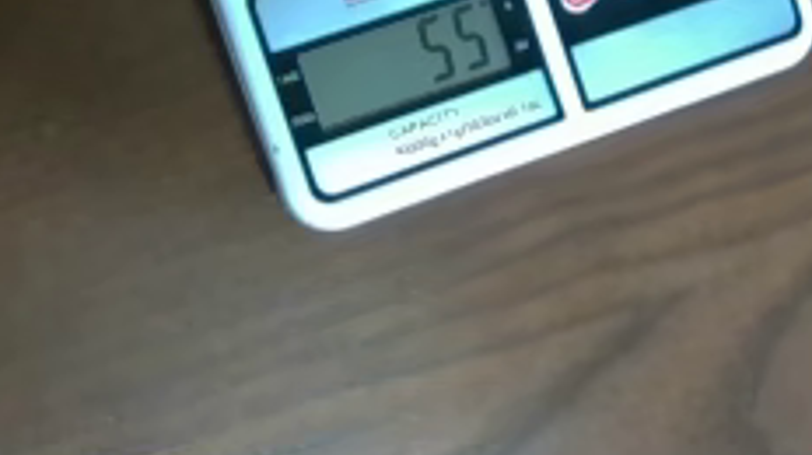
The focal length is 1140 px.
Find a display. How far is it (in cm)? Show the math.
Position in the image: (432, 54)
Edges: (310, 94), (499, 31)
Size in the image = √((499 − 310)² + (94 − 31)²) = 199 px
True size ≈ 5.1 cm
Distance = focal length × true size ÷ size in the image = 1140 × 5.1 ÷ 199 = 29.2 cm
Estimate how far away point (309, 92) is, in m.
0.272
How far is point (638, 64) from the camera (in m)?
0.289
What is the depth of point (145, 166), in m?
0.282
